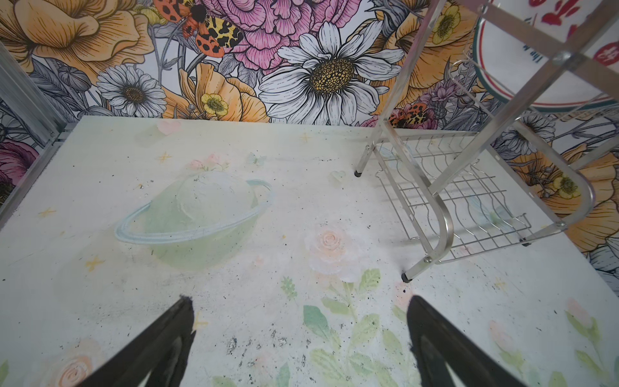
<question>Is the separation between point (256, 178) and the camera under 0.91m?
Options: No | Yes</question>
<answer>Yes</answer>
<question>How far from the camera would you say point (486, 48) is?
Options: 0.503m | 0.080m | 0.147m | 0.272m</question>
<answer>0.272m</answer>
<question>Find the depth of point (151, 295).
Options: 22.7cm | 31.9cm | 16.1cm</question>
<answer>31.9cm</answer>
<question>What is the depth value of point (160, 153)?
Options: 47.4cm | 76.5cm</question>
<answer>47.4cm</answer>
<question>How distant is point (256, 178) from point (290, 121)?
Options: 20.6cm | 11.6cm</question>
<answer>20.6cm</answer>
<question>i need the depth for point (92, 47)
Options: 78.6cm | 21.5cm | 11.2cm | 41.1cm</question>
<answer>41.1cm</answer>
